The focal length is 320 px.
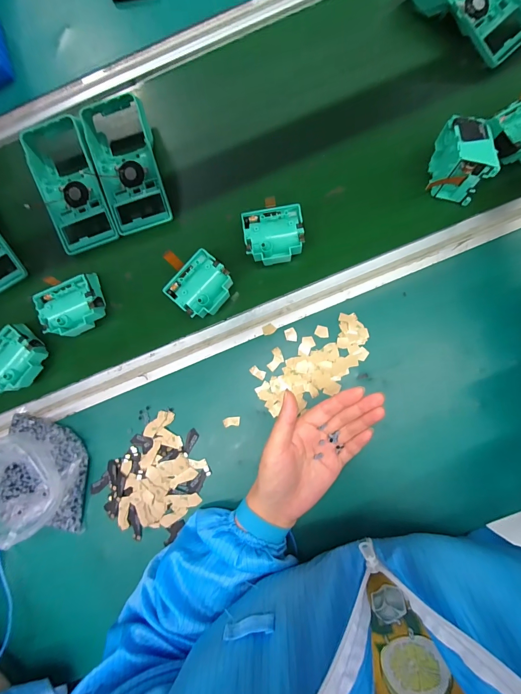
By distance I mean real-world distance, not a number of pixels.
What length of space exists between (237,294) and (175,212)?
15.5cm

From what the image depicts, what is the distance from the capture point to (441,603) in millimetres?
218

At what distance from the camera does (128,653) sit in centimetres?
29.6

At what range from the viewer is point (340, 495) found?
39.0 cm

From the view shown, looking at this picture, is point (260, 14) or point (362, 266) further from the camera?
point (260, 14)

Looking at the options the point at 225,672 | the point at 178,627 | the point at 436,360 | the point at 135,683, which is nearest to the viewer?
the point at 225,672

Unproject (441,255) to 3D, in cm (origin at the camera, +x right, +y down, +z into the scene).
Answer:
(23.2, -11.7, 41.4)

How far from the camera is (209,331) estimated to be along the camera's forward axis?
42.8 cm

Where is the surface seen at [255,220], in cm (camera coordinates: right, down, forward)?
(-0.7, -16.1, 41.2)

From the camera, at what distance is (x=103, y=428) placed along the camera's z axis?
42.7 cm

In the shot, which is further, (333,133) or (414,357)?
(333,133)

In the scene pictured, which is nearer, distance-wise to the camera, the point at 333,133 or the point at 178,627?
the point at 178,627

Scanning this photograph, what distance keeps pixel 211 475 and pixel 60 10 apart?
31.79 inches

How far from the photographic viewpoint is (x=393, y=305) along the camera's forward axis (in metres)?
0.411

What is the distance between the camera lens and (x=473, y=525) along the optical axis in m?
0.374

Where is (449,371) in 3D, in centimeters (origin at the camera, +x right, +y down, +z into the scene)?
(23.1, 3.0, 39.6)

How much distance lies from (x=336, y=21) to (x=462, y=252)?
0.410 metres

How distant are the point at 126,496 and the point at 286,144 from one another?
20.89 inches

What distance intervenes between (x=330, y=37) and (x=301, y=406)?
55.6 cm

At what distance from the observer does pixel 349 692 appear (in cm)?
17.8

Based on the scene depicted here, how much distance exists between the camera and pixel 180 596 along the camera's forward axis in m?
0.319

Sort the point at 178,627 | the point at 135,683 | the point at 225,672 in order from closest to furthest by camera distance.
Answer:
1. the point at 225,672
2. the point at 135,683
3. the point at 178,627

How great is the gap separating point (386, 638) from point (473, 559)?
99mm
